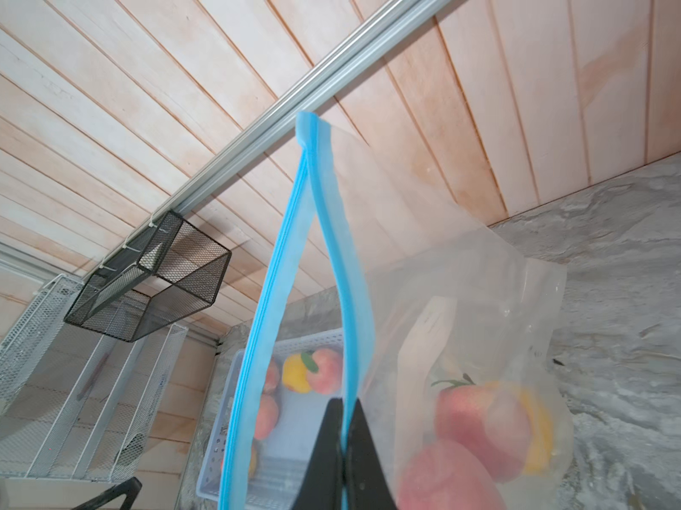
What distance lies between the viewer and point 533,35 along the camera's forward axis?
30.6cm

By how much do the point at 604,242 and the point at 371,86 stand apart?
387 millimetres

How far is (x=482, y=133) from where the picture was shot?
394 millimetres

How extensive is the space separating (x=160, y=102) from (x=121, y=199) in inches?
9.52

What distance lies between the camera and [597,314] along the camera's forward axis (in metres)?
0.366

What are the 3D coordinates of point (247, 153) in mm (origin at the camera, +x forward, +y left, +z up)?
(433, 140, 143)

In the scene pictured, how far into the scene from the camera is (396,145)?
0.426m

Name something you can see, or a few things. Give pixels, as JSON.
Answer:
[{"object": "clear zip-top bag", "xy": [462, 264]}]

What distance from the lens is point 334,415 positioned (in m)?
0.084

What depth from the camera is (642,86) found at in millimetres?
327

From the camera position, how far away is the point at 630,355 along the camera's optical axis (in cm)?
32.9

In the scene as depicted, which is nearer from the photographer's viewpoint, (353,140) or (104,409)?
(353,140)

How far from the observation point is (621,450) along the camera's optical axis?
0.986 feet

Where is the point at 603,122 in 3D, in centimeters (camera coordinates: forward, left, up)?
(36.2, -34.3, 16.2)

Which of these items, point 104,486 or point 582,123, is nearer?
point 582,123

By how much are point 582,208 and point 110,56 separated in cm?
69.9

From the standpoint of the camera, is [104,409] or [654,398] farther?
[104,409]

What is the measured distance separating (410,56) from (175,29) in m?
0.280
